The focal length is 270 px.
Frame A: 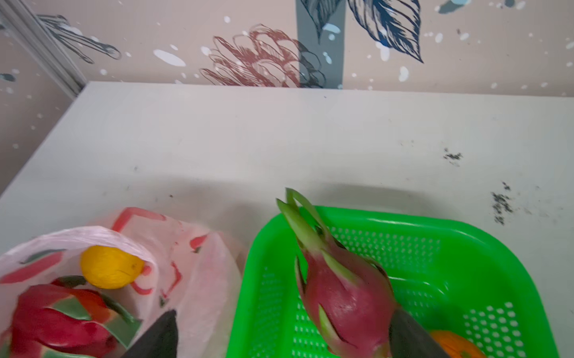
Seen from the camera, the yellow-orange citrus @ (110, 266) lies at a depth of 13.1 inches.
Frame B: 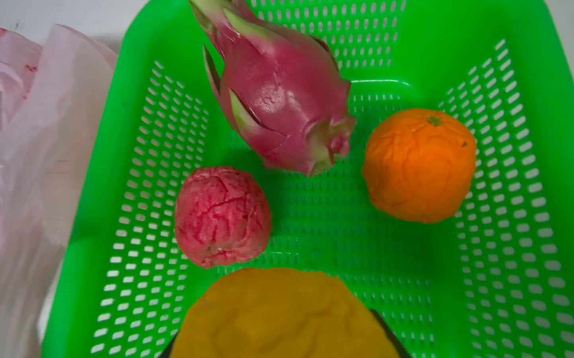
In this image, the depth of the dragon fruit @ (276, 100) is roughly 6.7 inches.
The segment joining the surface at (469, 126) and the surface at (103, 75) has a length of 10.2 inches.
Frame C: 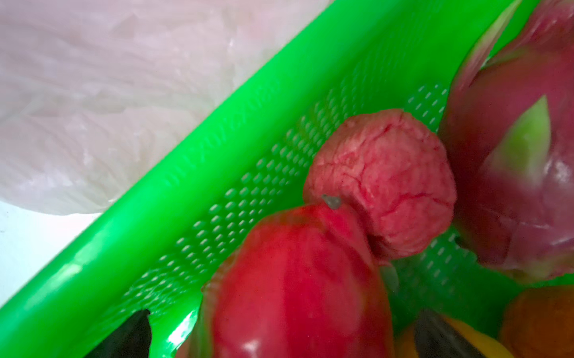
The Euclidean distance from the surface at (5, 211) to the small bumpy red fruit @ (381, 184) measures 8.5 inches.
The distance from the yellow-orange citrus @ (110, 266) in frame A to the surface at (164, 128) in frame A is 10.9 inches.
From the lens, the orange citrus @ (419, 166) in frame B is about 6.4 inches away.
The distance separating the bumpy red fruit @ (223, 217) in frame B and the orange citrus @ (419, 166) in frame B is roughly 5.0 inches.
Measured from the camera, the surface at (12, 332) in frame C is 2.5 inches away.
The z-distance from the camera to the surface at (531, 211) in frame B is 5.7 inches.
